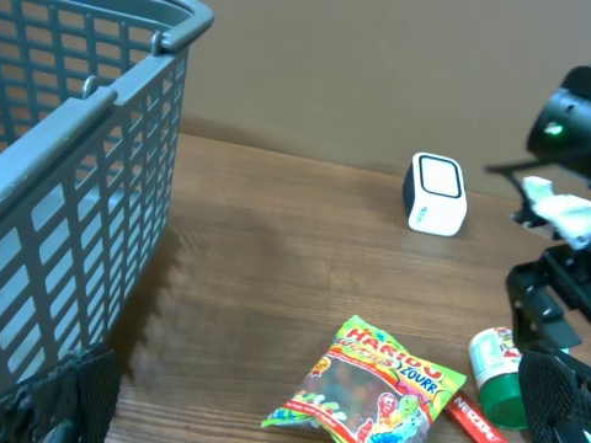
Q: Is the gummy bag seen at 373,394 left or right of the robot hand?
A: right
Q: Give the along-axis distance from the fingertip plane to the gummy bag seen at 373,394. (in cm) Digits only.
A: 18.7
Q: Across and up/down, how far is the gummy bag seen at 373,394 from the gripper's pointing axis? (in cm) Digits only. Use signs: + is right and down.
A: (4.6, 23.0)
